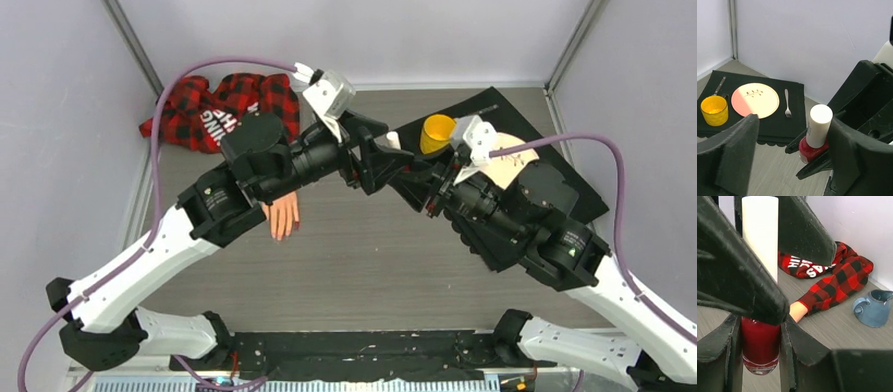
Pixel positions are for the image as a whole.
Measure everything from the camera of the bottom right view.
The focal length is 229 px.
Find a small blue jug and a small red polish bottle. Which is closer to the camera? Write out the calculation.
Small blue jug: pixel (874, 307), depth ~ 61.1 cm
Small red polish bottle: pixel (760, 345), depth ~ 11.0 cm
Comparison: 11.0 < 61.1
Answer: small red polish bottle
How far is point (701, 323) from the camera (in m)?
0.655
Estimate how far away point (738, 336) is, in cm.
10.3
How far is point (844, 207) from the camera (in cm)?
80.1
